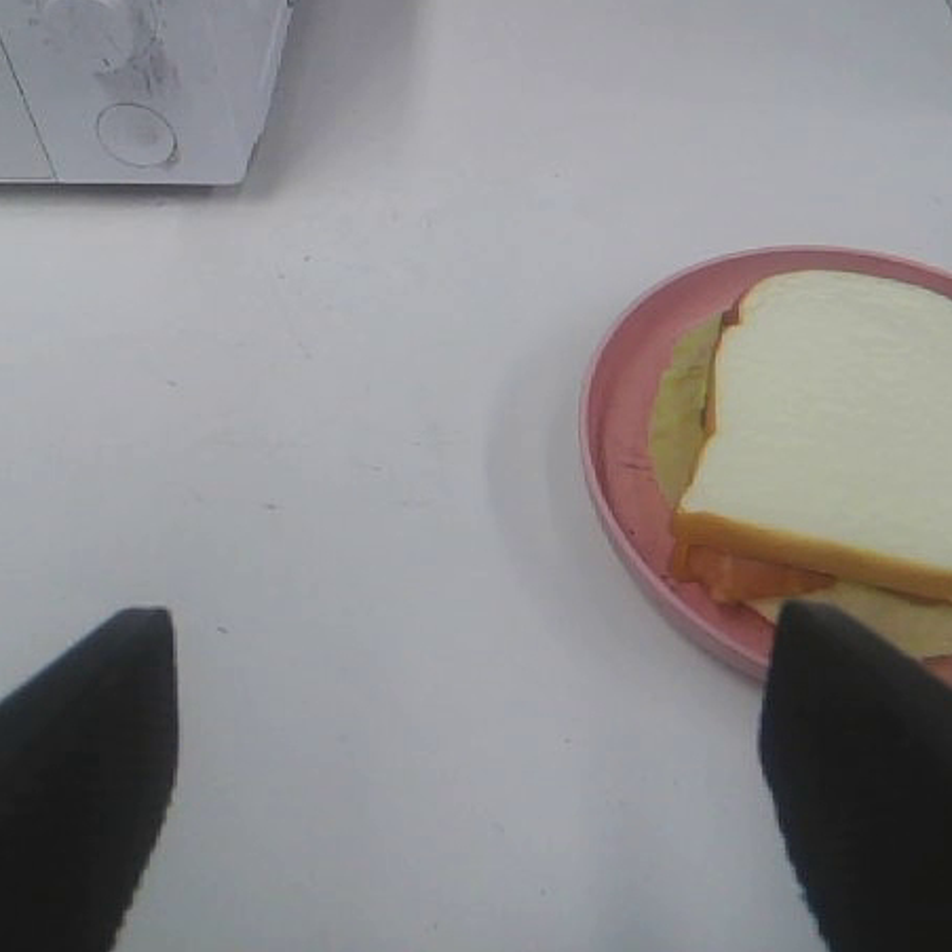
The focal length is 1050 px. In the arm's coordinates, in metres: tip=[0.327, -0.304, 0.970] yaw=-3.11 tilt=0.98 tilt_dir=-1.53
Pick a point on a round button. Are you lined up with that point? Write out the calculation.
Round button: pixel (136, 131)
Going straight down, the gripper lands: below the image
Offset right in the image ≈ -0.152 m
Offset up in the image ≈ 0.351 m
Image right, in the arm's axes = (cos(yaw), sin(yaw)) = (cos(-3.11), sin(-3.11)) = (-1.000, -0.032)
Image up, in the arm's axes = (-sin(yaw), cos(yaw)) = (0.032, -1.000)
Move = offset right × image right + offset up × image up = -0.152 × (-1.000, -0.032) + 0.351 × (0.032, -1.000) = (0.163, -0.346) m
Goal = tip + move = (0.327, -0.304) + (0.163, -0.346) = (0.490, -0.650) m
Distance to move = √(0.163² + (-0.346)²) = 0.382 m
Lined up (within 0.02 m)? 0.382 ≥ 0.02, so no
